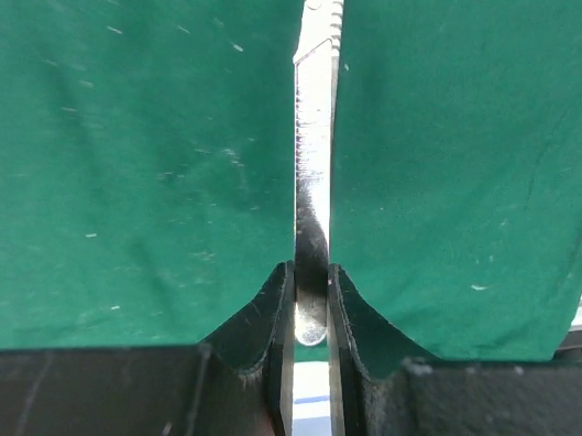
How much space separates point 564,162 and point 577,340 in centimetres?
15.5

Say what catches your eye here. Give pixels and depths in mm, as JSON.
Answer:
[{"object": "slim steel tweezers", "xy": [317, 117], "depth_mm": 127}]

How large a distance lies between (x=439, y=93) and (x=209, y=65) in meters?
0.071

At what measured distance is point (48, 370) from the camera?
3.4cm

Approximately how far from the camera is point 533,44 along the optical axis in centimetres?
12.4

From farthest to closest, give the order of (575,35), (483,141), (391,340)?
1. (483,141)
2. (575,35)
3. (391,340)

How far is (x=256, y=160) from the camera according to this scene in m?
0.150

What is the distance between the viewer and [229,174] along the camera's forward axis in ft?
0.506

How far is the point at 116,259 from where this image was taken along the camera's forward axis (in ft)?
0.600

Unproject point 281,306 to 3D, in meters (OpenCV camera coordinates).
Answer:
(-0.002, 0.021, 0.103)

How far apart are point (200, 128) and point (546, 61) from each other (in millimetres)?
109

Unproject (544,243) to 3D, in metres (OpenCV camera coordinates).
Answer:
(0.112, 0.011, 0.185)

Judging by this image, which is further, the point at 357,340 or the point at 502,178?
the point at 502,178

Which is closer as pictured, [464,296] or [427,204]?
[427,204]

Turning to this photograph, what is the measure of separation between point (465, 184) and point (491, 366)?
141 mm

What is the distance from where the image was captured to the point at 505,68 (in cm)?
12.9

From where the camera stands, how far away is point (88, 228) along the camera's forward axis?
0.556 feet

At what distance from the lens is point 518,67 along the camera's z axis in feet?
0.423
